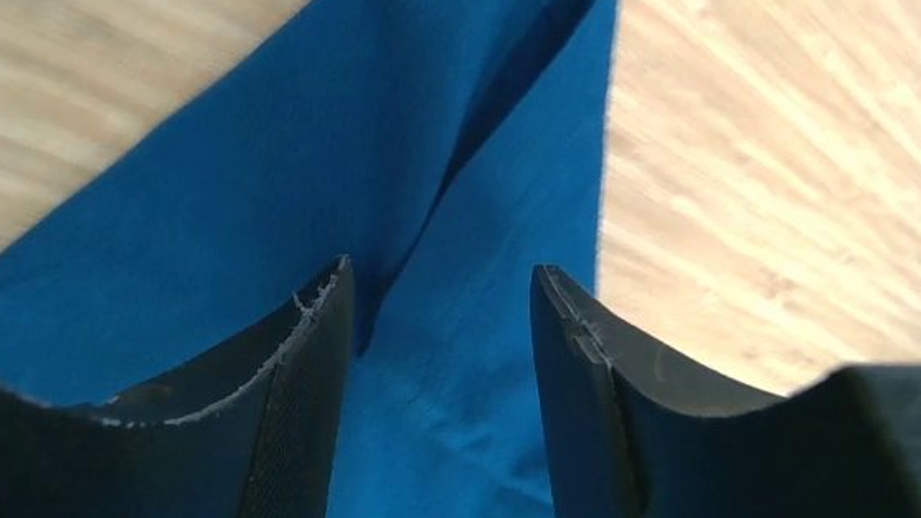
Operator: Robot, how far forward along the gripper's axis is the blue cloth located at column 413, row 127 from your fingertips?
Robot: 2.8 centimeters.
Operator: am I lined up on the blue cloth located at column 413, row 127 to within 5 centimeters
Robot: Yes.
